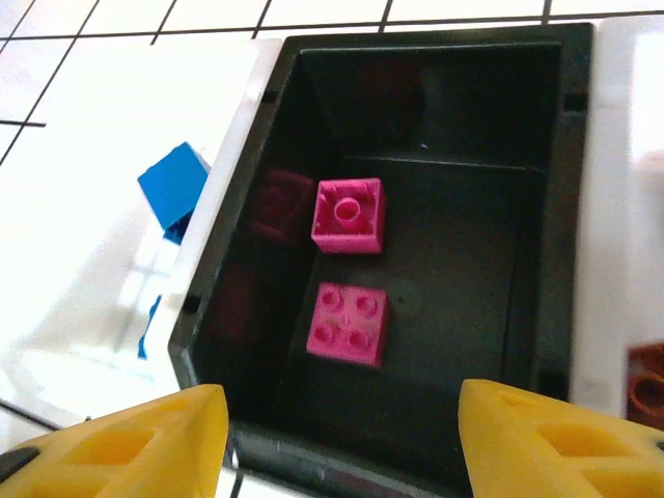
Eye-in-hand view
How far is the black bin at (560, 208) from me, looking through this camera?
119 millimetres.
what depth is the surface at (308, 412) at
191 millimetres.
distance camera the surface at (589, 93)
129 millimetres.
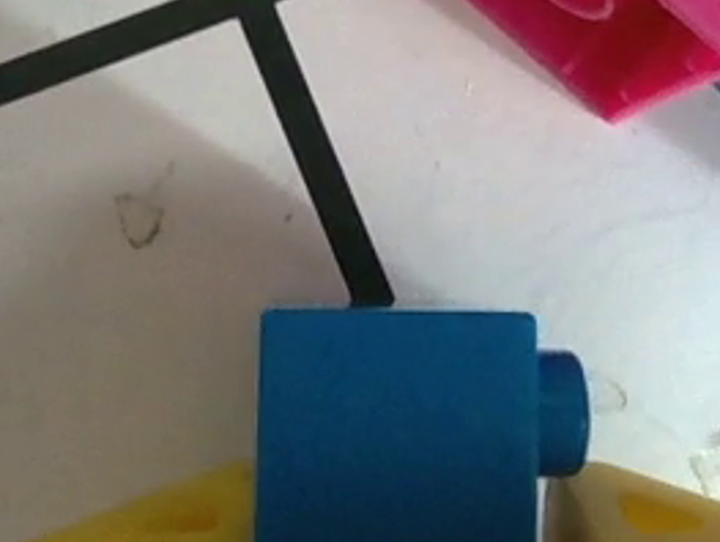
How far is the glossy blue brick at (398, 529) from me, looking through this camera?
79 millimetres.
what depth is the surface at (53, 494) at
106 millimetres.
distance camera the surface at (69, 86)
106 millimetres.
